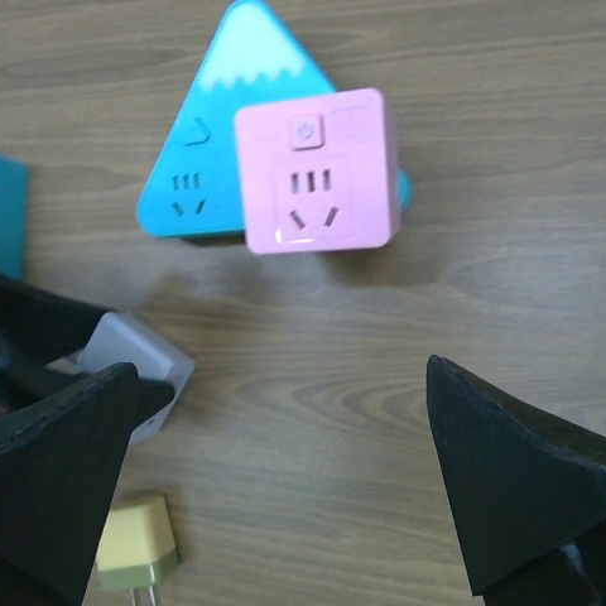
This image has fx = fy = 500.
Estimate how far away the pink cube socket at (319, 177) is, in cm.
19.0
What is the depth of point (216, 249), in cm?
30.3
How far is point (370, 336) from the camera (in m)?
0.275
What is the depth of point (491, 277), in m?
0.259
